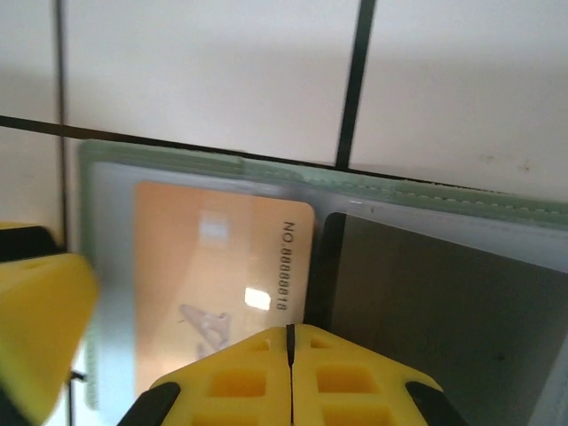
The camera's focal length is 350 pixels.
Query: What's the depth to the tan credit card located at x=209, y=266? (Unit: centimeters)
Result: ~10.3cm
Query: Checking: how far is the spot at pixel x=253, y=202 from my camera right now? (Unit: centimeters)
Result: ~9.6cm
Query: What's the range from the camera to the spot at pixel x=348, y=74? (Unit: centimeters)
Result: ~8.8cm
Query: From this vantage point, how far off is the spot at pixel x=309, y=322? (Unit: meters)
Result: ~0.100m
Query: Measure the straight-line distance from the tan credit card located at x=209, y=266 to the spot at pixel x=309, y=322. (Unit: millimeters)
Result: ~33mm
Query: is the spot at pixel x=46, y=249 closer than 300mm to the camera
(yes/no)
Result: Yes
